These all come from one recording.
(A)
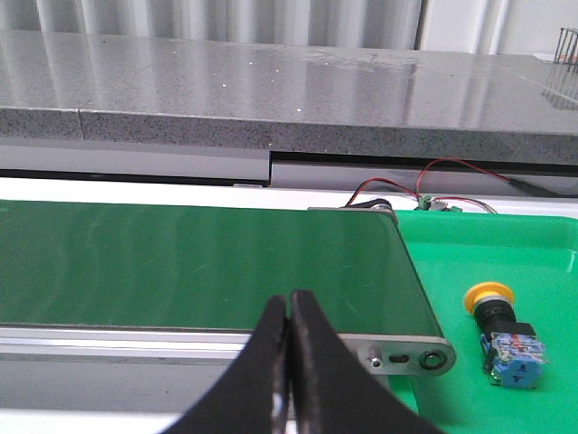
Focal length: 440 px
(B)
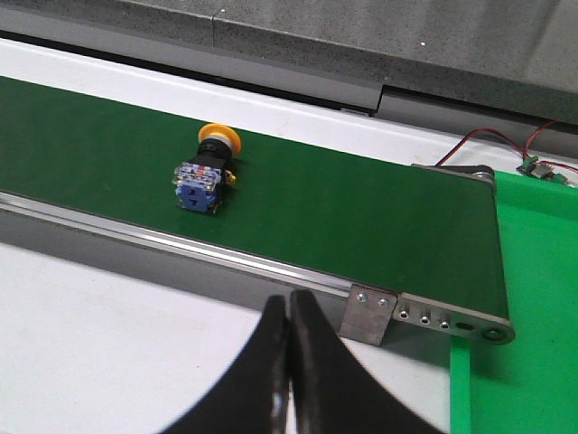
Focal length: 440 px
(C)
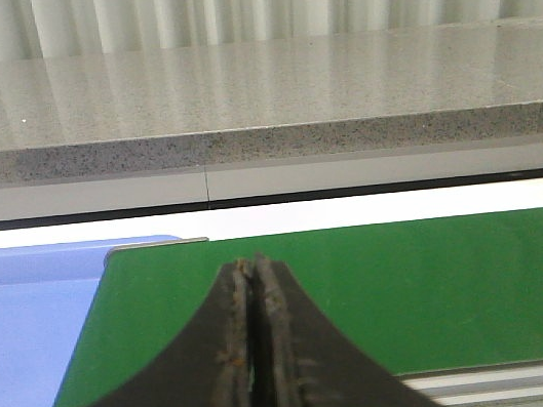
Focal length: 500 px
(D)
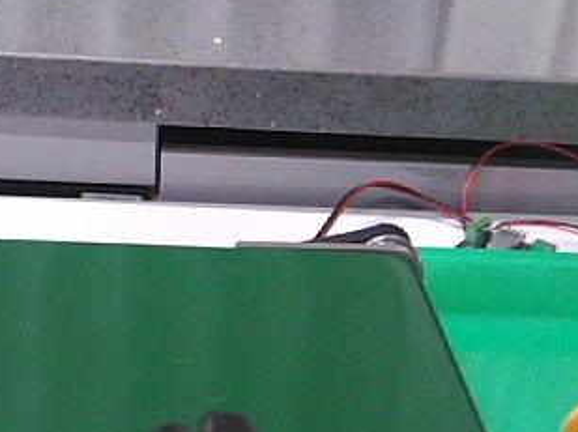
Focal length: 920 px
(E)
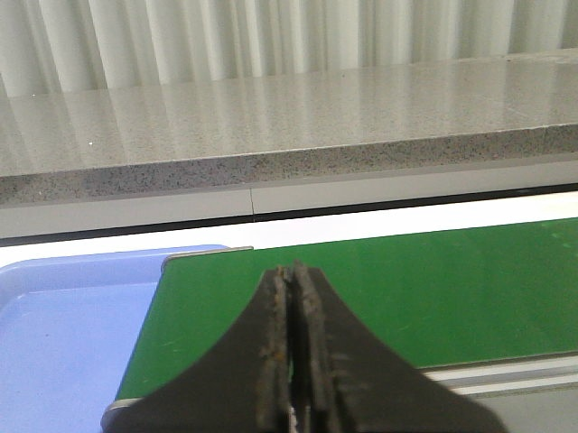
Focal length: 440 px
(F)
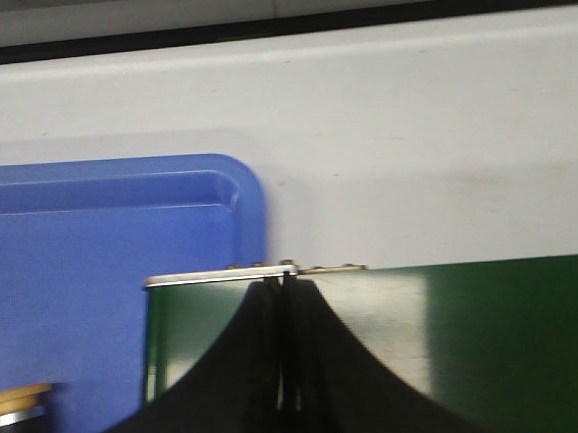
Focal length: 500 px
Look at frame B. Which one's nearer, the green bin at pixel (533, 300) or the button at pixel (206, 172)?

button

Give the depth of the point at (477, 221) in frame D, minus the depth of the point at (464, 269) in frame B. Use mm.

226

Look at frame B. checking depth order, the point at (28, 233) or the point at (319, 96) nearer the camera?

point at (28, 233)

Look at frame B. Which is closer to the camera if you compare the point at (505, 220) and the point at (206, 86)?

point at (505, 220)

